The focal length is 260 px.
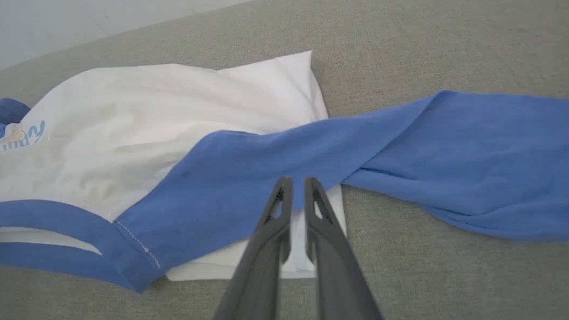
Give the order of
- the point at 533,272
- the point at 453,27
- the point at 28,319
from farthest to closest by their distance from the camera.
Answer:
the point at 453,27, the point at 28,319, the point at 533,272

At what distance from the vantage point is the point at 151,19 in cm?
60.5

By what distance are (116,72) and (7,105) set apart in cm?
18.1

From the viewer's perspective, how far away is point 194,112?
0.209m

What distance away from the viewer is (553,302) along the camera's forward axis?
0.419ft

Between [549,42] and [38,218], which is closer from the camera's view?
[38,218]

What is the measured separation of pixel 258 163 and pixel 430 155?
0.116 meters

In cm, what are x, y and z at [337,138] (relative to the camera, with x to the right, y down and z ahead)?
(3.5, -1.4, 17.3)

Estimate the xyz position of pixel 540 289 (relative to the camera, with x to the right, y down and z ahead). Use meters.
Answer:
(0.138, 0.071, 0.132)

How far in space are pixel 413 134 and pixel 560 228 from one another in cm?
9.7

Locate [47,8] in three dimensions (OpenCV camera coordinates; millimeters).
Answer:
(-537, -343, 588)

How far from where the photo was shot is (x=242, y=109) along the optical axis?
0.212 metres

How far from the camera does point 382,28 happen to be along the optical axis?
0.272 meters

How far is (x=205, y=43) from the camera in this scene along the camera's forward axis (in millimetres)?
332

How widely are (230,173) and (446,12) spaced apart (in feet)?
0.947

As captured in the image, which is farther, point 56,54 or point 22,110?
point 56,54

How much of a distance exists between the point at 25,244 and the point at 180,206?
0.398ft

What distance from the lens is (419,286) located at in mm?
150

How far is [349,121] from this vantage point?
17.6 cm

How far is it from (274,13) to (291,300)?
0.340m

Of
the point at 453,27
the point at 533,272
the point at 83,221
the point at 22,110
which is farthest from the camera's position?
the point at 22,110

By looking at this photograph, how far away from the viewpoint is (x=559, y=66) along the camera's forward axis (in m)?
0.199
